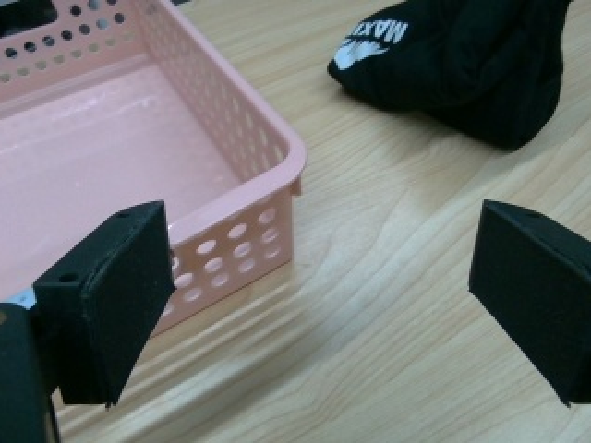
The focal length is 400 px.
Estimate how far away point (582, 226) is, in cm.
22.8
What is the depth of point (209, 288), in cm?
19.9
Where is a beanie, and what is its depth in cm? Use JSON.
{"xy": [470, 63], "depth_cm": 21.7}
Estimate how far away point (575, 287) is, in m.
0.07
